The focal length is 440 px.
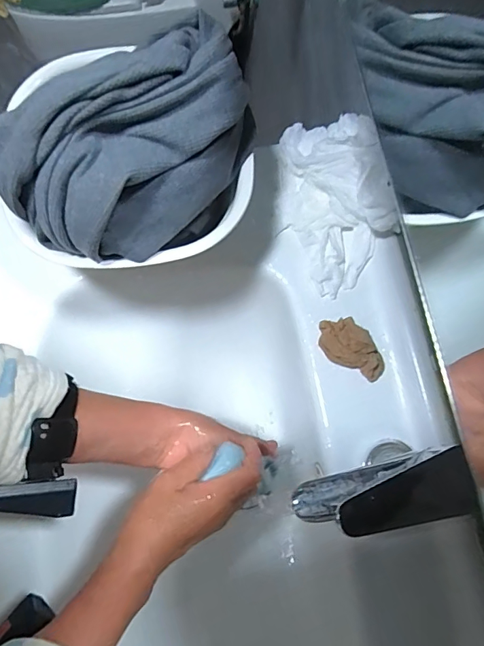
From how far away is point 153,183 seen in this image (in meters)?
0.37

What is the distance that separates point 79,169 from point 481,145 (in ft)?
1.07

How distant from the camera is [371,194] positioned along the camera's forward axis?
1.546ft

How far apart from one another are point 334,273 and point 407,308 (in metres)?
0.09

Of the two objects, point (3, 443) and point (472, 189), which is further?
point (472, 189)

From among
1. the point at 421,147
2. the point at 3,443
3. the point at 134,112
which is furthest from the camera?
the point at 421,147

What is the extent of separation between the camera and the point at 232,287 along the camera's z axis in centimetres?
52.7

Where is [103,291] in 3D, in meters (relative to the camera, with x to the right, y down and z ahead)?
(-0.162, -0.037, 0.517)

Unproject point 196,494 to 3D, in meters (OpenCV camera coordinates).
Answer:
(-0.039, 0.144, 0.371)

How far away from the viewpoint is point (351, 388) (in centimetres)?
47.4

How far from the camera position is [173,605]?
0.48 metres

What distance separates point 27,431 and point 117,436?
0.08 meters

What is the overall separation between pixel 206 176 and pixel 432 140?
0.20m

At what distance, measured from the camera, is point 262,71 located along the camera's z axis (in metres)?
1.18

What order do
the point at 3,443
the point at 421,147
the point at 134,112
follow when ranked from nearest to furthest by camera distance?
the point at 3,443, the point at 134,112, the point at 421,147

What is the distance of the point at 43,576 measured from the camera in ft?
1.37

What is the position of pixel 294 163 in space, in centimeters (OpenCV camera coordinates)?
(6.2, -18.9, 52.3)

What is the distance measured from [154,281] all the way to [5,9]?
1.03m

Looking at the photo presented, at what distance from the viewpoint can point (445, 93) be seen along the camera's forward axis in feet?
1.20

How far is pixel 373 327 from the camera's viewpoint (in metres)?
0.48

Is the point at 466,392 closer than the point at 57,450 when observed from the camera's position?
No

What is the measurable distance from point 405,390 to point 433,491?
0.18 meters
